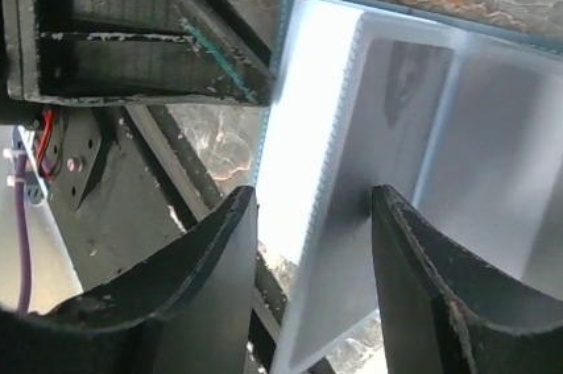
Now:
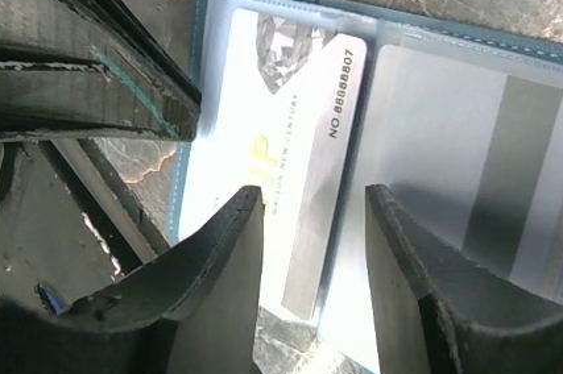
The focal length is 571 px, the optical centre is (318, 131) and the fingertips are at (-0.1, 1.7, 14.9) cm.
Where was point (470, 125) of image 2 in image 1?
[547, 130]
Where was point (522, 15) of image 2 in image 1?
out of view
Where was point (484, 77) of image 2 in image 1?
out of view
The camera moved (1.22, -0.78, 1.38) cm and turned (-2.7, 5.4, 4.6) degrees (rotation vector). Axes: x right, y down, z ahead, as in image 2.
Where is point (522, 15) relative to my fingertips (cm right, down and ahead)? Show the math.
In image 1: out of view, so can't triangulate
Estimated depth: about 13.4 cm
Right of the camera = (x - centre x) * depth / focal length = (522 - 318) * 13.4 / 571 = 4.8 cm
Down from the camera = (y - centre y) * depth / focal length = (15 - 131) * 13.4 / 571 = -2.7 cm
Offset = (right, down, depth) - fingertips = (4.8, -2.7, 13.4) - (-0.1, 1.7, 14.9) = (4.9, -4.4, -1.5) cm
Would the fingertips close on that exact spot? no
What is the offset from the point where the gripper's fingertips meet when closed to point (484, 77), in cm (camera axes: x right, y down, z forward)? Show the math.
In image 1: out of view, so can't triangulate
Estimated depth: about 13.4 cm
Right of the camera = (x - centre x) * depth / focal length = (484 - 318) * 13.4 / 571 = 3.9 cm
Down from the camera = (y - centre y) * depth / focal length = (77 - 131) * 13.4 / 571 = -1.3 cm
Offset = (right, down, depth) - fingertips = (3.9, -1.3, 13.4) - (-0.1, 1.7, 14.9) = (4.0, -3.0, -1.5) cm
Would the fingertips close on that exact spot? no
